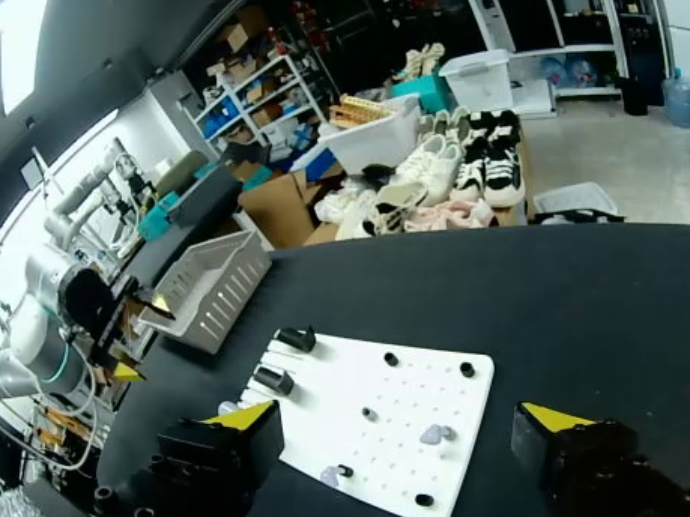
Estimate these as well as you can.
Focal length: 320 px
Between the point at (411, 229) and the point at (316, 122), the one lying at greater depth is the point at (316, 122).
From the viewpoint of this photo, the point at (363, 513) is 21.0 cm away.
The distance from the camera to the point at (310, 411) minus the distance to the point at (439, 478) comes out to 11.5 cm.
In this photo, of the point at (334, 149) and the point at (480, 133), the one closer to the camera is the point at (480, 133).
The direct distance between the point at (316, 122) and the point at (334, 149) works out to 257.8 cm.
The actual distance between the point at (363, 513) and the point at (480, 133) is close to 115.0 cm.
